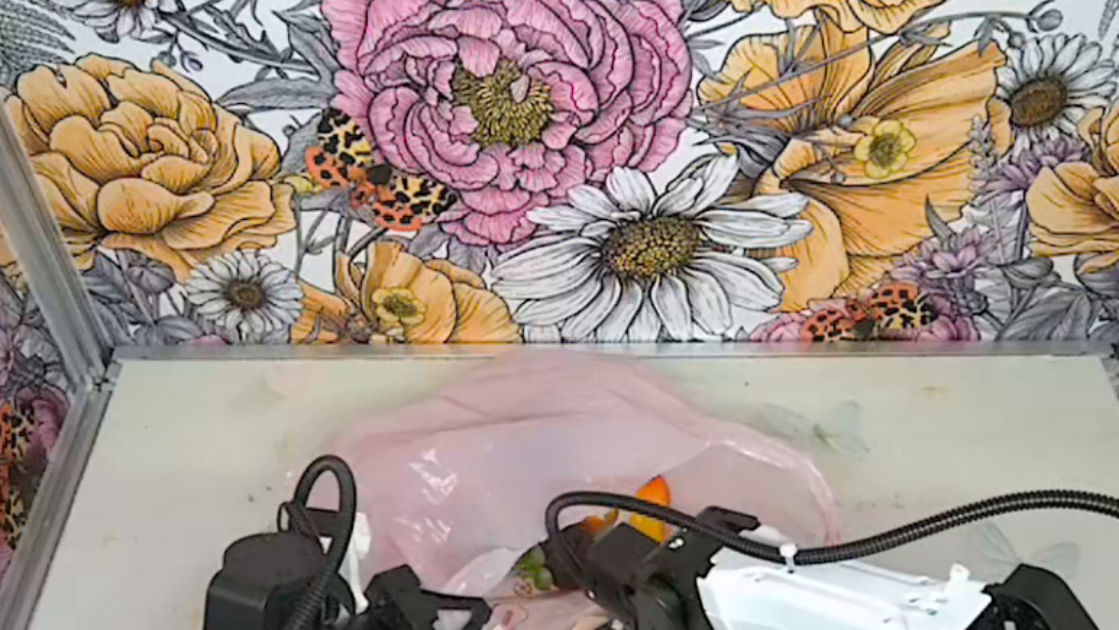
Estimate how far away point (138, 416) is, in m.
1.20
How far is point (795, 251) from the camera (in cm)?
118.8
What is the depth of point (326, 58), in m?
1.02
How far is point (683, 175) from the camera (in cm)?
111.8
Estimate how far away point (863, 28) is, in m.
1.00
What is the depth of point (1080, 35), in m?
1.01
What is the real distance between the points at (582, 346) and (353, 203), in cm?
31.3
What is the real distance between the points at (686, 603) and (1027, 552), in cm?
52.3
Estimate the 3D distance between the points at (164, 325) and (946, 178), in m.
0.87
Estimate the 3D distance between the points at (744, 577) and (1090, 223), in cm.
73.8
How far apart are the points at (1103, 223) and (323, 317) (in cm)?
85.7
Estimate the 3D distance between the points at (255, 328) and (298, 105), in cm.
30.4
